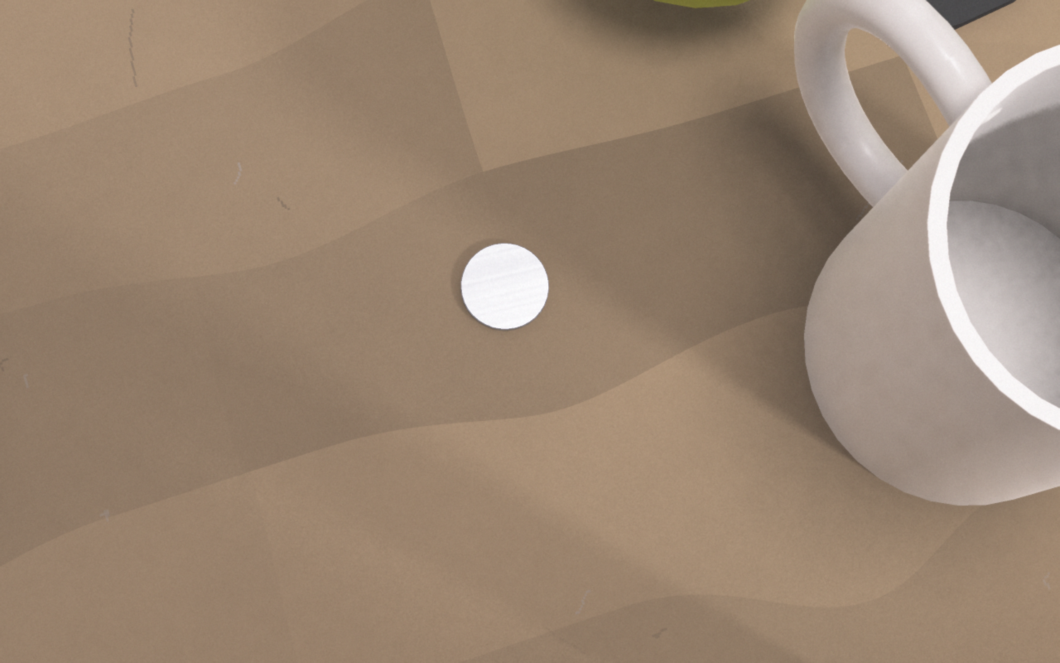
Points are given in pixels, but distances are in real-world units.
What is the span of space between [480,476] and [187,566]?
2.46 inches

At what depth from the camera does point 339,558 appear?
38.5 cm

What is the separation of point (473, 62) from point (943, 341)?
14.3cm

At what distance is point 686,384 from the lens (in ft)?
1.295

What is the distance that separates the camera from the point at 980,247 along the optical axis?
399mm

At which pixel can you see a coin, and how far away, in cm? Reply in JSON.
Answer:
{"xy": [504, 287], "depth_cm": 39.4}

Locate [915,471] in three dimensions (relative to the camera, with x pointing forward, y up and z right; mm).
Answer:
(370, -28, 76)

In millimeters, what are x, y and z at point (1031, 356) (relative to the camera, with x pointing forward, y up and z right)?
(395, -5, 106)

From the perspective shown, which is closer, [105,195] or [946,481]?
[946,481]

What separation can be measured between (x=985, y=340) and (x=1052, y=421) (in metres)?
0.105

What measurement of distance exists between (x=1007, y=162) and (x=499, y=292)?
106 millimetres

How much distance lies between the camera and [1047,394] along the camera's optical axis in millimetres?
394

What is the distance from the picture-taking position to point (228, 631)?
381mm

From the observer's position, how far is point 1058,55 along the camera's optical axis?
0.303 m

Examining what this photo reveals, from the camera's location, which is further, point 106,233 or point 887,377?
point 106,233

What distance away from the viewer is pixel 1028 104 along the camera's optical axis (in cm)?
32.8

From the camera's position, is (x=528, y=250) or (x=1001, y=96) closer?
(x=1001, y=96)

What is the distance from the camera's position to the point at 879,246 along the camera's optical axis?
13.09 inches
